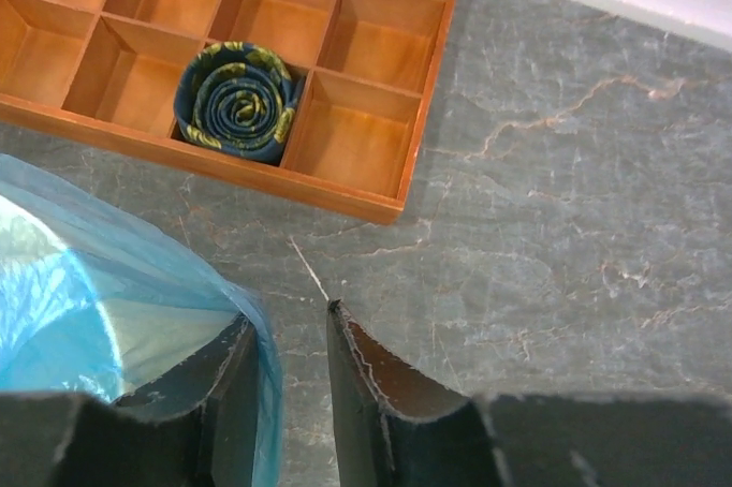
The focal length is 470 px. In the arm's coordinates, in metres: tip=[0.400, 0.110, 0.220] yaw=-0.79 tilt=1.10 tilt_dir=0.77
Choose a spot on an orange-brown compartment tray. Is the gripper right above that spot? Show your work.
Orange-brown compartment tray: pixel (38, 59)
Where the gripper would land: (290, 339)
Error right in the image ≈ -0.212 m
Error up in the image ≈ 0.227 m
Image right, in the arm's axes = (cos(yaw), sin(yaw)) = (cos(-0.79), sin(-0.79)) = (0.704, -0.710)
Image up, in the arm's axes = (-sin(yaw), cos(yaw)) = (0.710, 0.704)
Move = error right · image right + error up · image up = -0.212 · (0.704, -0.710) + 0.227 · (0.710, 0.704) = (0.012, 0.310) m
Target = tip + move = (0.400, 0.110) + (0.012, 0.310) = (0.412, 0.420) m
Length of the move = √(0.012² + 0.310²) = 0.310 m
Lined up (within 0.02 m)? 0.310 ≥ 0.02, so no
